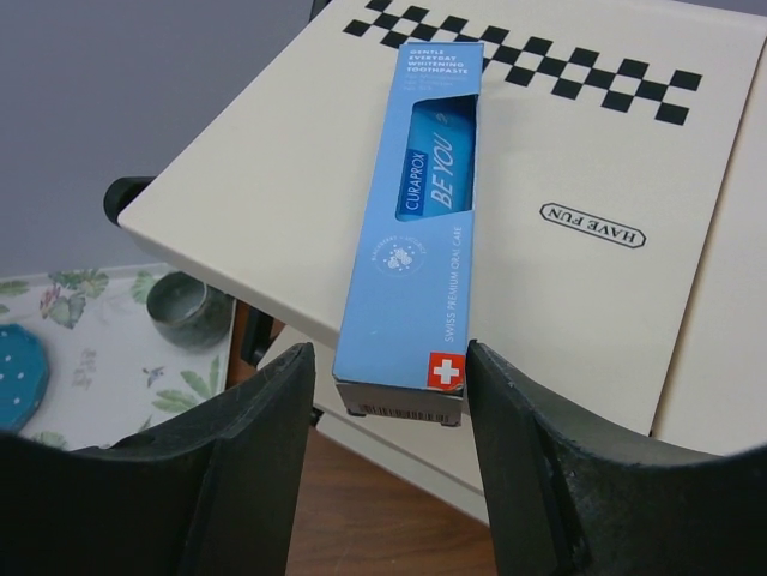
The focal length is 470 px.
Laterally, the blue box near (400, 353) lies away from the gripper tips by 0.4 centimetres right.
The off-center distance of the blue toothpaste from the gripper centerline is 1.8 centimetres right.
